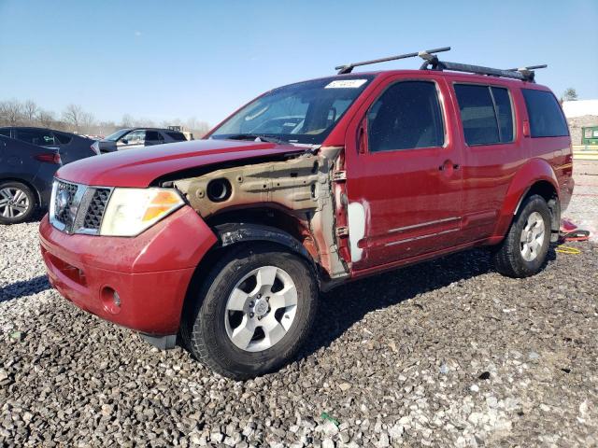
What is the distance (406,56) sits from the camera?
3.89 meters

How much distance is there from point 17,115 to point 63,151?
53903mm

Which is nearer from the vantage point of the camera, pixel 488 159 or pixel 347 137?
pixel 347 137

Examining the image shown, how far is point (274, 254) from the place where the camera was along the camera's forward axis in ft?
8.66

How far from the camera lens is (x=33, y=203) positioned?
7.06m

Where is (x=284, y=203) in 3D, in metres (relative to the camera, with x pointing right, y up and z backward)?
(-0.09, 0.13, -2.70)

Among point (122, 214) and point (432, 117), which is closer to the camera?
point (122, 214)

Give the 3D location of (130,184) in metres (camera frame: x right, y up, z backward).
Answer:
(-0.89, 0.21, -2.34)

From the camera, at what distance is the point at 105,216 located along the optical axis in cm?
238

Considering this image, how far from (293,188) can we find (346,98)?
94 centimetres

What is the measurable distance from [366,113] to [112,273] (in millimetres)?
1942

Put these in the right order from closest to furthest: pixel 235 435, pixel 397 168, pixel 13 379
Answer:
pixel 235 435 < pixel 13 379 < pixel 397 168

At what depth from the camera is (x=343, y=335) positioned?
10.6 ft

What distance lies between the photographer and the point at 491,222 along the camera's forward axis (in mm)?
4059

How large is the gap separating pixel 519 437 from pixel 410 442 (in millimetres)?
543

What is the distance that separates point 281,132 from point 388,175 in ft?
2.89

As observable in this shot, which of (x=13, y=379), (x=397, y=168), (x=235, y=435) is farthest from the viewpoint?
(x=397, y=168)

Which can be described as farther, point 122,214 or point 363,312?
point 363,312

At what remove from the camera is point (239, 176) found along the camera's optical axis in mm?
2508

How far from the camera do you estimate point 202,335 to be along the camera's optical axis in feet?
8.02

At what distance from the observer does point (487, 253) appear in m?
5.41

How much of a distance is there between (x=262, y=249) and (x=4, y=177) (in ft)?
20.1

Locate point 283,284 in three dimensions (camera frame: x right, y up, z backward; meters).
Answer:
(-0.10, -0.37, -2.77)
